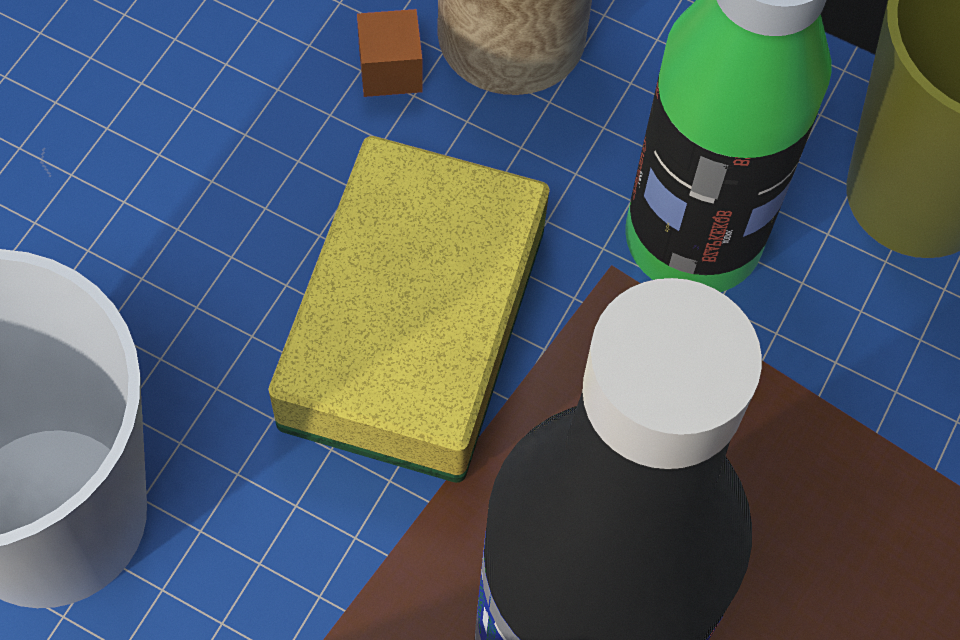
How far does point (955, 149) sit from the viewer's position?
49.0 cm

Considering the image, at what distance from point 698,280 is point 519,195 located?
66 millimetres

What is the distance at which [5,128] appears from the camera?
0.575 m

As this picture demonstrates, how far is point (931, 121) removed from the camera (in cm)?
48.4

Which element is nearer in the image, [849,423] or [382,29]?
[849,423]

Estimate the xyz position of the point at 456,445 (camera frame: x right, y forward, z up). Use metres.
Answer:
(-0.007, 0.497, -0.038)

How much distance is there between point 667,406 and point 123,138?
336mm

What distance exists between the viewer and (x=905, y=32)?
0.526 m

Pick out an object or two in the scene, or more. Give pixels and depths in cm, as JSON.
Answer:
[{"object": "block", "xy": [390, 52], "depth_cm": 56.8}]

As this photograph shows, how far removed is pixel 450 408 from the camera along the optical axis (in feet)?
1.644

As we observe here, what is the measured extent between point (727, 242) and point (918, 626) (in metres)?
0.132

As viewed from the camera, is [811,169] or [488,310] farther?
[811,169]

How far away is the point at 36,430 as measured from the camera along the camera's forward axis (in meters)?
0.522

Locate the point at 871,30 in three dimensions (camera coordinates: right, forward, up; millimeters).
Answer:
(248, 1054, 184)

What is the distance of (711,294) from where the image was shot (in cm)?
29.6

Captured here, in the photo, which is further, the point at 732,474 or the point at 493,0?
the point at 493,0

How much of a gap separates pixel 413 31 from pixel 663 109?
124mm

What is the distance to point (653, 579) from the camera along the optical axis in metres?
0.343
